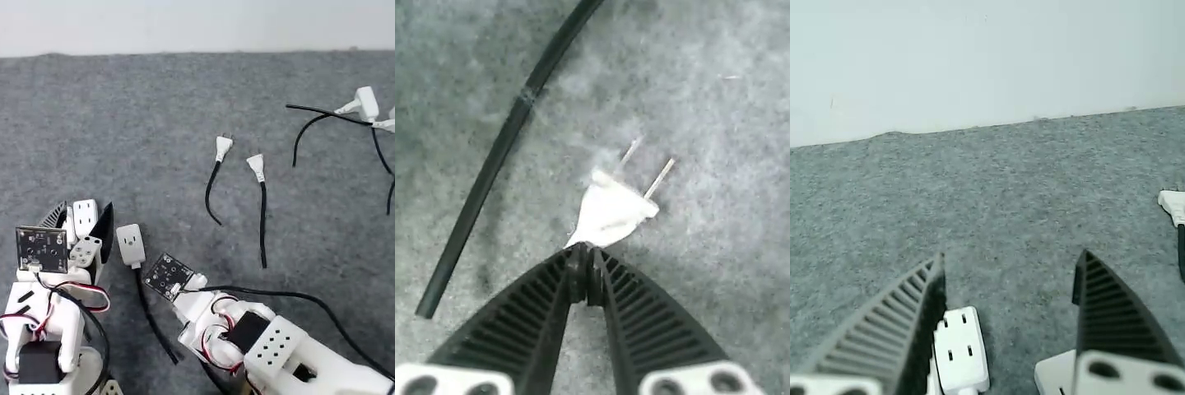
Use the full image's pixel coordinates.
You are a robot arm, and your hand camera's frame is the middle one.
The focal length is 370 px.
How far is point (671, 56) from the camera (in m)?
0.121
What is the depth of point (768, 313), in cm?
13.0
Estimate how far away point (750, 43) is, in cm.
12.1
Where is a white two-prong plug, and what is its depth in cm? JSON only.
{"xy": [613, 206], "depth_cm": 12.7}
